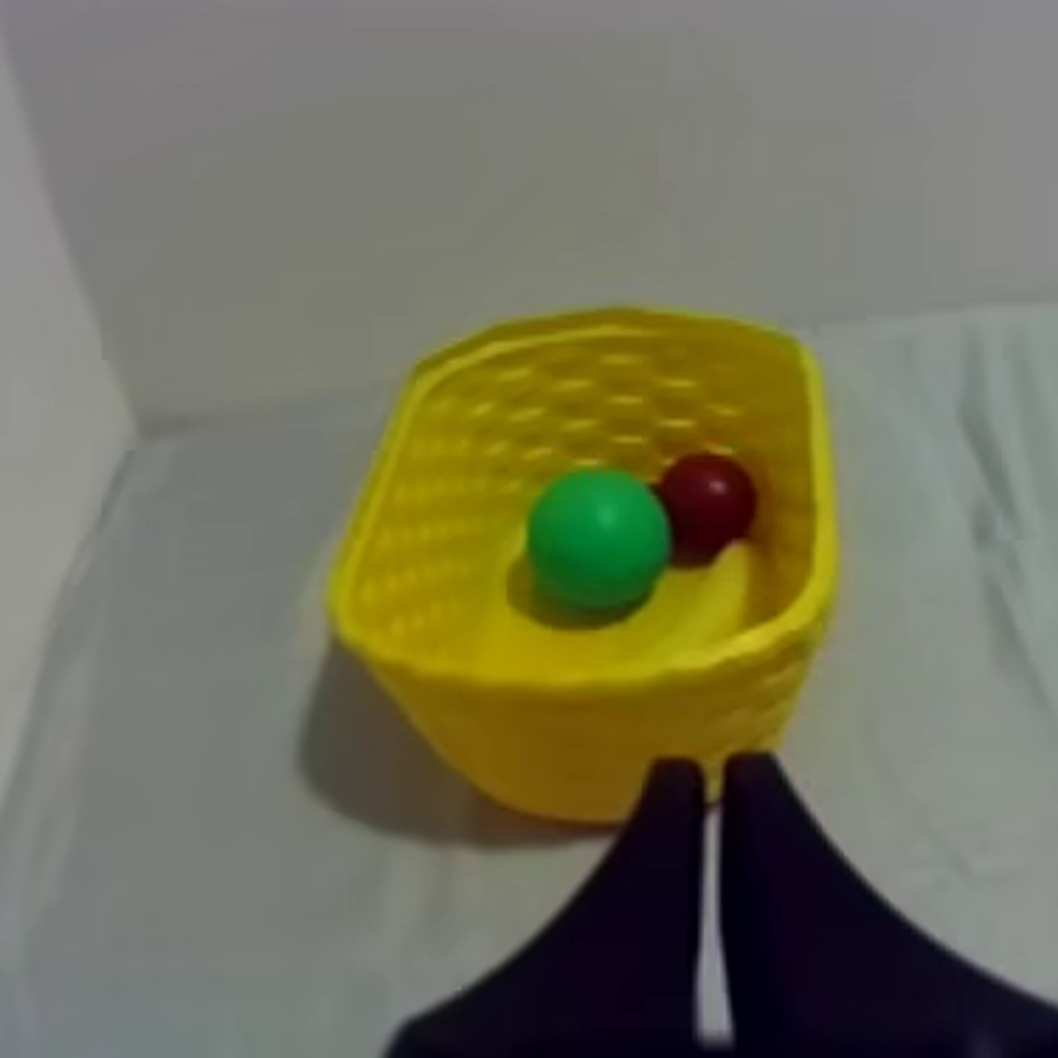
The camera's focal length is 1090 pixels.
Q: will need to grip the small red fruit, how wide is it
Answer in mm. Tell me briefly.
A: 47 mm, roughly.
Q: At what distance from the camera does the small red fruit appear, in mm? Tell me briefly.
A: 522 mm from the camera.
